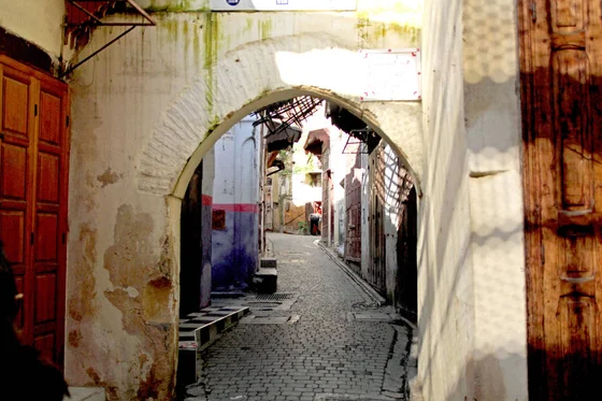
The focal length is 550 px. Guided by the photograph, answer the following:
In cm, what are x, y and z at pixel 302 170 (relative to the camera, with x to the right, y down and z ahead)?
(14, -245, 4462)

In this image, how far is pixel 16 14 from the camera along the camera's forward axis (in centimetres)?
420

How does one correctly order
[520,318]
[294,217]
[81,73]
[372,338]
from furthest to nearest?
[294,217]
[372,338]
[81,73]
[520,318]

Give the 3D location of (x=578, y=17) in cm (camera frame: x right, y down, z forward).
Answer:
(142, -93, 277)

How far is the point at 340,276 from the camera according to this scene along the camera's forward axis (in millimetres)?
15824

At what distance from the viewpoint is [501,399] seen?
2613mm

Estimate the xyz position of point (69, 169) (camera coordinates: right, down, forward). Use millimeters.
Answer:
(-2053, -276, 4883)

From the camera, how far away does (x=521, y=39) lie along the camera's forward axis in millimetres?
2771

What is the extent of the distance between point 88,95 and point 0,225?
148 cm

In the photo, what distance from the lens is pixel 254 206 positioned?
12.5 m

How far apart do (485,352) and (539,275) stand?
0.46 m

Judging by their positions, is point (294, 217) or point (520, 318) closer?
point (520, 318)

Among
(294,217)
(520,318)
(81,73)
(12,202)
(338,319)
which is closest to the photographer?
(520,318)

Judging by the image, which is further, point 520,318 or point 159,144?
point 159,144

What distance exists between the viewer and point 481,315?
2640 mm

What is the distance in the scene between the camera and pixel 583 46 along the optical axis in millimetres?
2754

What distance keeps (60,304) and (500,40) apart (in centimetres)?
403

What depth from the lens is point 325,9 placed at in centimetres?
475

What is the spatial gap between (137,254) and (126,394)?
47.0 inches

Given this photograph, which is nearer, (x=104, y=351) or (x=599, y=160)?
(x=599, y=160)

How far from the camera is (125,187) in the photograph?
483 cm

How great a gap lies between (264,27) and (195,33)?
2.04ft

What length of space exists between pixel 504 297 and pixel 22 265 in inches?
138
